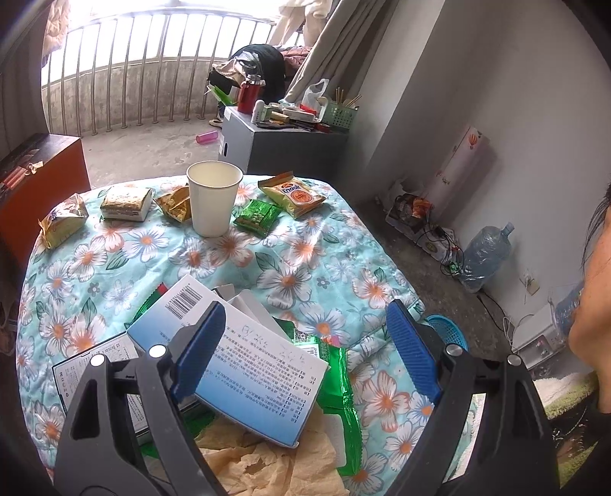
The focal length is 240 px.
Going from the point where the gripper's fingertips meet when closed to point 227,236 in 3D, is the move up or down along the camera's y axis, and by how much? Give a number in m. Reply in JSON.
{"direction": "up", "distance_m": 0.044}

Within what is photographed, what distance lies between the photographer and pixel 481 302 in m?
1.199

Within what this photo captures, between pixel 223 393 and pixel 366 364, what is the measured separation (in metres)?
0.192

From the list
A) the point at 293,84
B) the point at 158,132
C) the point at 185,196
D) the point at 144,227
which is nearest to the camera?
the point at 144,227

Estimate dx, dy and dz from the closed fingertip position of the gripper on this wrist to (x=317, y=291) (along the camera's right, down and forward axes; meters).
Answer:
(0.014, 0.027, 0.162)

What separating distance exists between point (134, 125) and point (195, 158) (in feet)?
3.093

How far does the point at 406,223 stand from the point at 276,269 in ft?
3.732

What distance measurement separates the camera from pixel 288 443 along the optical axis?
0.340 ft

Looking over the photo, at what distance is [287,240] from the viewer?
1.086 feet

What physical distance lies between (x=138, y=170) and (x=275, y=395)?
1452 millimetres

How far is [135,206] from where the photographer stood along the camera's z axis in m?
0.261

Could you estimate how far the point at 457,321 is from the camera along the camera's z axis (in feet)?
3.351

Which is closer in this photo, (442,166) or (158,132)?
(442,166)

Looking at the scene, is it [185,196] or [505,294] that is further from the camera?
[505,294]

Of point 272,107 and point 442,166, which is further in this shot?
point 442,166

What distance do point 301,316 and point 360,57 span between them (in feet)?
4.646

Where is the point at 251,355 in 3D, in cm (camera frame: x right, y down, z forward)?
(-3.8, 7.5, 14.1)

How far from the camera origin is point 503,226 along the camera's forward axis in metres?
1.153

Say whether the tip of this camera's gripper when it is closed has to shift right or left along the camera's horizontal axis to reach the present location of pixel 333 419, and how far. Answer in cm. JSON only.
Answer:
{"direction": "right", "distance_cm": 2.1}

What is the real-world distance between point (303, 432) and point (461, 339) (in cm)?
81.5

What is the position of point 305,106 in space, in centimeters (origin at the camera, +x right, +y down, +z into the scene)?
(-0.9, -72.4, 109.7)

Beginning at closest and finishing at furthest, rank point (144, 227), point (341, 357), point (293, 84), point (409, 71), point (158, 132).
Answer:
point (341, 357) → point (144, 227) → point (409, 71) → point (293, 84) → point (158, 132)

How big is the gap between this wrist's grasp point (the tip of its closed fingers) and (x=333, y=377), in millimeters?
102

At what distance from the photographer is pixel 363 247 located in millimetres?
379

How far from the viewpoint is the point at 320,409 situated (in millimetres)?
148

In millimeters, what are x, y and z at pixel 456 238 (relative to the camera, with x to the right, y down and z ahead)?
(1039, -28, 1401)

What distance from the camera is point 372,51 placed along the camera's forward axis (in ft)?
3.169
